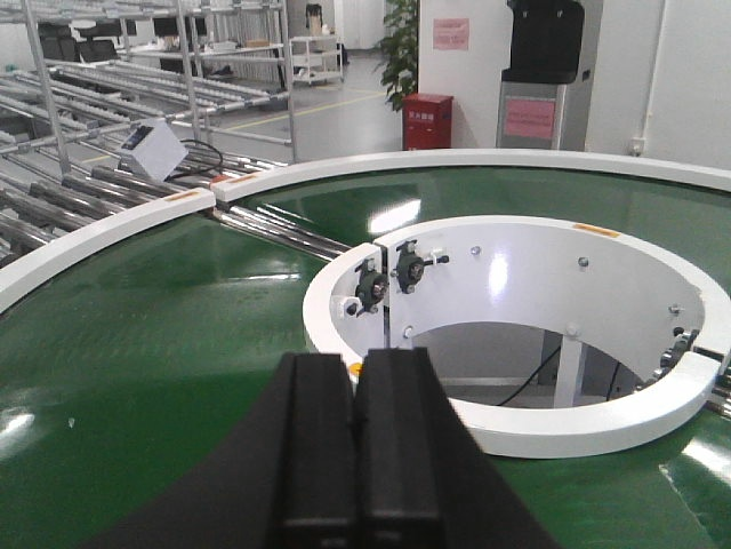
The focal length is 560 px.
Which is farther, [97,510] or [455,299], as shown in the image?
[455,299]

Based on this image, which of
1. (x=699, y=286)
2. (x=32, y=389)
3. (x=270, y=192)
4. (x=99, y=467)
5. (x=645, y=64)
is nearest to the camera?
(x=99, y=467)

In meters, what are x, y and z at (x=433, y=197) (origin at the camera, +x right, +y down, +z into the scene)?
(0.192, -0.124, 1.342)

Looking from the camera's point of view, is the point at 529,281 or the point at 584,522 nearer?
the point at 584,522

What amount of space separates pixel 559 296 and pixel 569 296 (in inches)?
0.78

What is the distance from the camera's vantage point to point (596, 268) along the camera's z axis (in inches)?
40.53

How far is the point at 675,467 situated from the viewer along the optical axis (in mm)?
569

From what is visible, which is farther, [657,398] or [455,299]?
[455,299]

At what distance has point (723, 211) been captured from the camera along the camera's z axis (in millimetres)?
1200

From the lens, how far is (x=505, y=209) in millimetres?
1256

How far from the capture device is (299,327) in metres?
0.841

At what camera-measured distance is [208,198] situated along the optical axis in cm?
131.7

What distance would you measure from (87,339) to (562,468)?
65.9cm

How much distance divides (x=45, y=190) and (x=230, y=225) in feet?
2.356

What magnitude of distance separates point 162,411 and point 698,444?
598mm

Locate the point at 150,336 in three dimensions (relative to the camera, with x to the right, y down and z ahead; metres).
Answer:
(-0.297, 0.128, 0.829)

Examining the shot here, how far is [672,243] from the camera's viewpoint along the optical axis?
1065 millimetres

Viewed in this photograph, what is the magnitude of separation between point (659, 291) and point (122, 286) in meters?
0.892

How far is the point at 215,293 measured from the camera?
948 mm

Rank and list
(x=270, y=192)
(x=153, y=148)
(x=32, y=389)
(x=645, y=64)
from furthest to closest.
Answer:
(x=645, y=64) → (x=153, y=148) → (x=270, y=192) → (x=32, y=389)

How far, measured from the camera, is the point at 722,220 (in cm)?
115.5

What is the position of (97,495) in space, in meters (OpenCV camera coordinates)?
(-0.254, 0.246, 0.566)

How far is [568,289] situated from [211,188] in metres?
0.830
